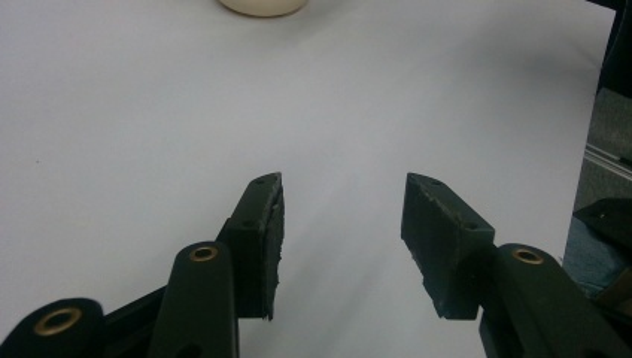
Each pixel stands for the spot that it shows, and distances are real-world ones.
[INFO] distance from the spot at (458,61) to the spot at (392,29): 74 mm
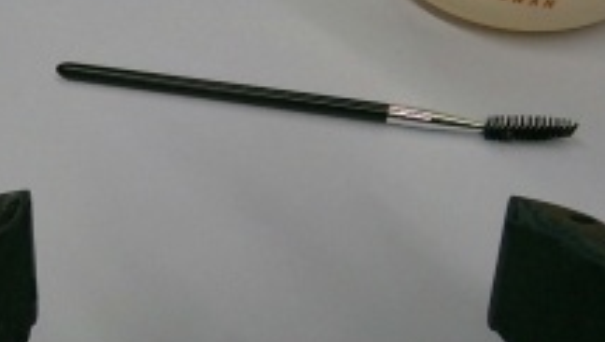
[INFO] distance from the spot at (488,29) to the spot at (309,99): 77 mm
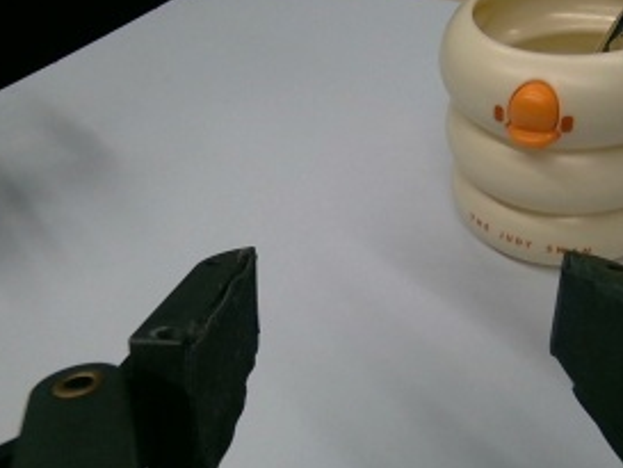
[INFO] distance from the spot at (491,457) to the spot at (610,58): 138 mm
